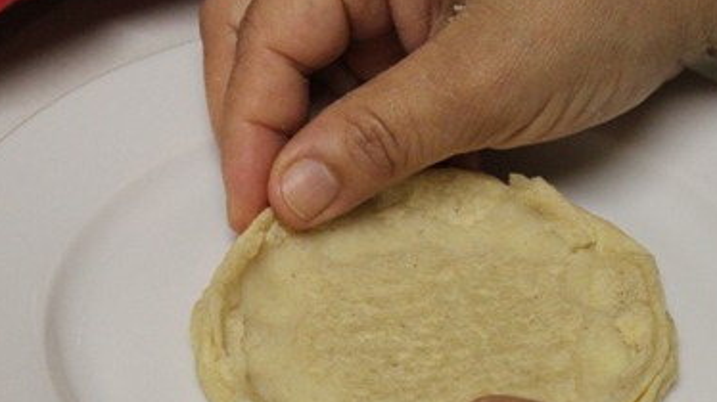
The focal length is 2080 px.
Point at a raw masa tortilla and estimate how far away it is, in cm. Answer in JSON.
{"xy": [426, 326], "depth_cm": 49.8}
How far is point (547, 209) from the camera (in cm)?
52.4
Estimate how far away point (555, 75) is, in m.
0.511
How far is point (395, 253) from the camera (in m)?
0.521
